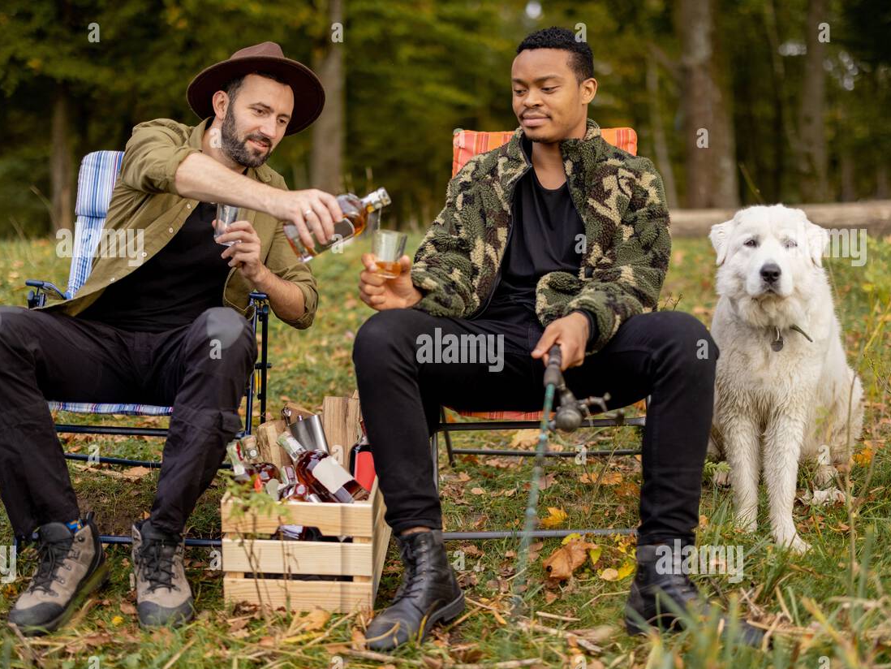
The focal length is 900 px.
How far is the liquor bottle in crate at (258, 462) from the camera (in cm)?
303.7
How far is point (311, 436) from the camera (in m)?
3.312
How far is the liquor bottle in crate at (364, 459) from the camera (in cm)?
322.3
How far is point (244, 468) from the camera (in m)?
2.754
